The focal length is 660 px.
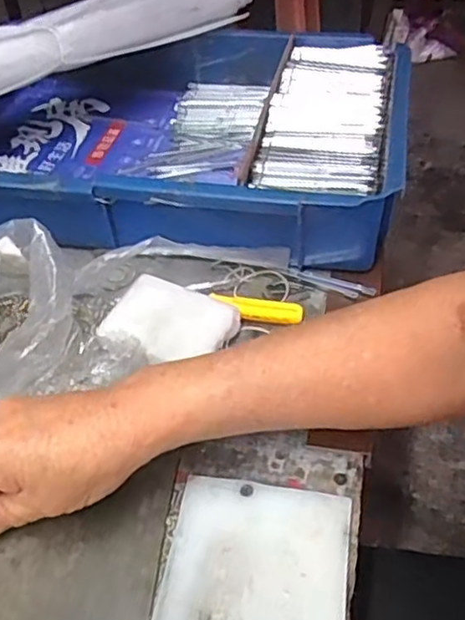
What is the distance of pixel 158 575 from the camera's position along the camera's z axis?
0.35 m

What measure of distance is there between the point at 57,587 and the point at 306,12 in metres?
1.68

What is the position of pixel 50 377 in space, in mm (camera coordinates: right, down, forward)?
(-114, 42, 425)

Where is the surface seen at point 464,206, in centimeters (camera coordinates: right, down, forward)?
(54.7, -24.4, 151.5)

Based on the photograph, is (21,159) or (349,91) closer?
(349,91)

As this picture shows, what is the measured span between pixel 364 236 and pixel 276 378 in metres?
0.20

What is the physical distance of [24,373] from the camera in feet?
1.38

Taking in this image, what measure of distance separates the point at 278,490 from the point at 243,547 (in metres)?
0.04

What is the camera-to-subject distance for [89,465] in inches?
13.03

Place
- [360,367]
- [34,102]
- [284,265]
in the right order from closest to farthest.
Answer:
[360,367]
[284,265]
[34,102]

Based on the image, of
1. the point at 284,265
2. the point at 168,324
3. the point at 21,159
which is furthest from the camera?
the point at 21,159

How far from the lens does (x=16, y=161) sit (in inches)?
24.76

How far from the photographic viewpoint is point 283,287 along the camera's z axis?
0.49 meters

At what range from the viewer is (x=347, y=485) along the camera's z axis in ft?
1.24

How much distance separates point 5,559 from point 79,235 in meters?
0.25

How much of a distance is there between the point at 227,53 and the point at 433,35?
152.9cm

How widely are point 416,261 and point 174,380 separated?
1.13 m

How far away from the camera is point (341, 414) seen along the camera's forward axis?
1.127 feet

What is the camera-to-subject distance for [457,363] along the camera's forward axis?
0.32 meters

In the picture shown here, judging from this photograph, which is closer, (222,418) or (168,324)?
(222,418)

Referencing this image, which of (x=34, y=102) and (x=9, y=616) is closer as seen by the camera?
(x=9, y=616)

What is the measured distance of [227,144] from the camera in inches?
24.52

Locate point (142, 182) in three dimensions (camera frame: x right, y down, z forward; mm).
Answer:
(-63, -91, 470)
